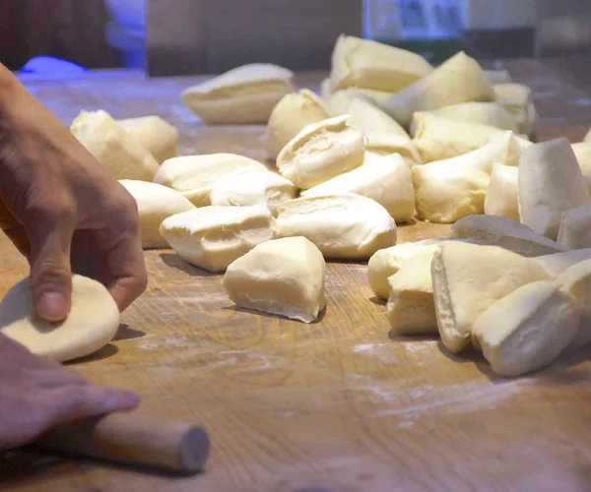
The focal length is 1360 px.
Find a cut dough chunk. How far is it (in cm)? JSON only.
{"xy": [218, 233], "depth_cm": 97.7}
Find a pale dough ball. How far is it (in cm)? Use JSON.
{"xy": [240, 94], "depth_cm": 145.7}
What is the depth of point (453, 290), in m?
0.817
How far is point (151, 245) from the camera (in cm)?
104.4
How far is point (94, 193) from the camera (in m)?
0.827
